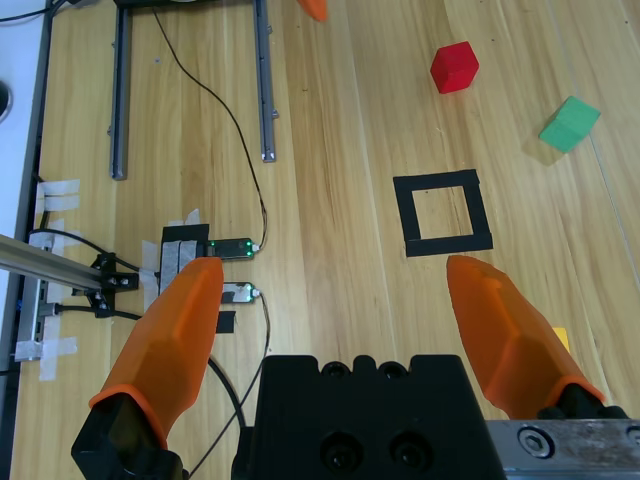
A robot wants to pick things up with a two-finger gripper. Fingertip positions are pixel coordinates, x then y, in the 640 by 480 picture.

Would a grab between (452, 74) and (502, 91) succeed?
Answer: No

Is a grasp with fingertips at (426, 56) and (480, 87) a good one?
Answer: Yes

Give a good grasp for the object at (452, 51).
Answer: [[426, 66], [475, 84]]

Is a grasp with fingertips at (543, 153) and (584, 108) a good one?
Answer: Yes

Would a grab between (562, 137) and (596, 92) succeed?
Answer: No

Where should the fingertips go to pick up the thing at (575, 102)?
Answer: [[540, 116], [585, 143]]

